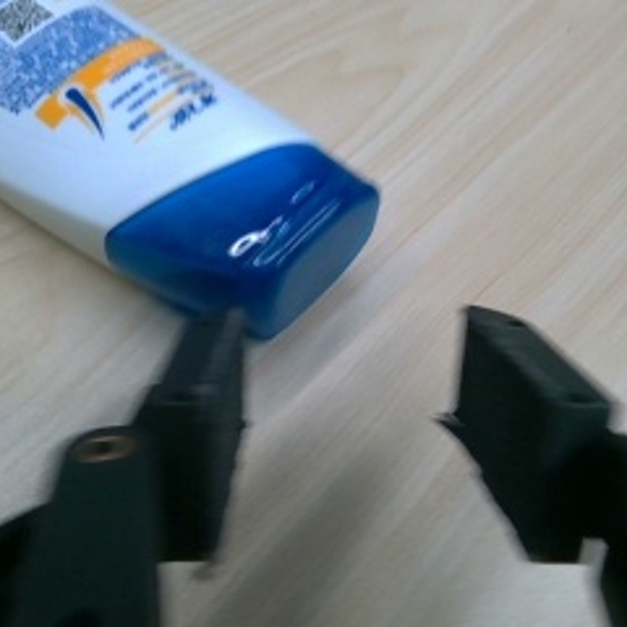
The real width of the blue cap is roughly 4.8 centimeters.
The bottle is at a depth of 12.5 centimeters.
